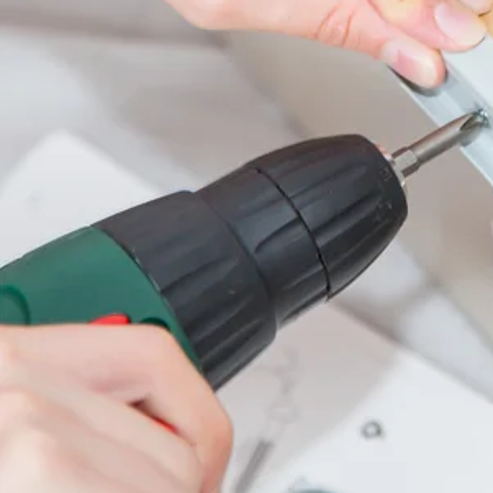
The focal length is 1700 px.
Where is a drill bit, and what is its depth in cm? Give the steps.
Position in the image: (439, 143)
Edges: (397, 167), (485, 115)
Apparent size = √((485 - 397)² + (167 - 115)²) = 102 px
True size ≈ 2.8 cm
Distance from the camera = focal length × true size / apparent size = 1700 × 2.8 / 102 = 46.7 cm
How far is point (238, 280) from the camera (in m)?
0.441
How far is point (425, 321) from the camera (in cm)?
62.7
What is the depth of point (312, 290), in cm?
45.7
